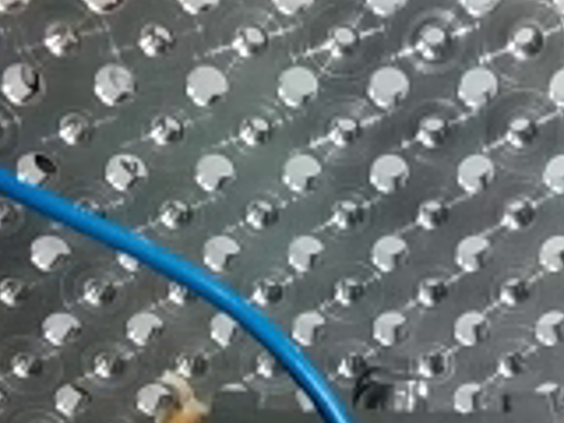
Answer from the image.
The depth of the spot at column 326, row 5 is 226 mm.
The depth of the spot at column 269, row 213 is 244 mm.
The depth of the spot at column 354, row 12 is 226 mm.
